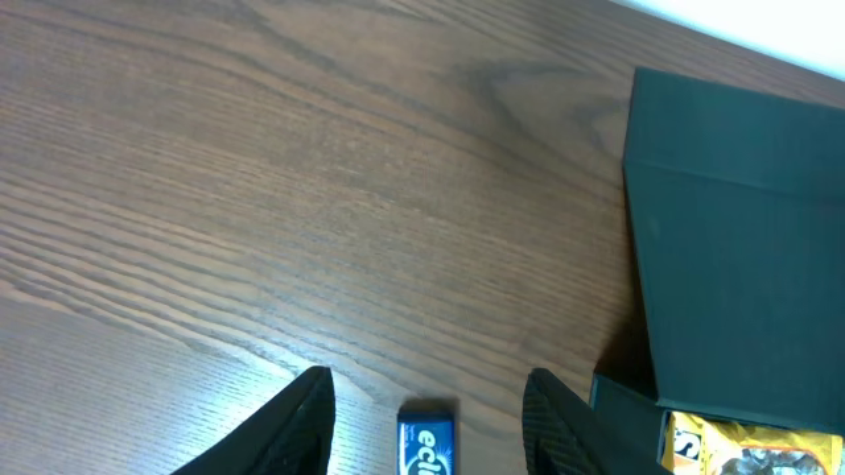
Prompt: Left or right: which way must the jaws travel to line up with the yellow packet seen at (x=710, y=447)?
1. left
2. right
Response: 2

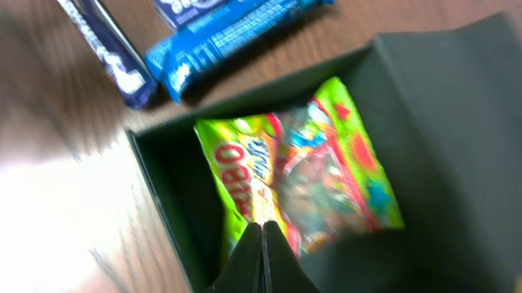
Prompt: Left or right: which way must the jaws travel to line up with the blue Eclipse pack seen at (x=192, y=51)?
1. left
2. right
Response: 1

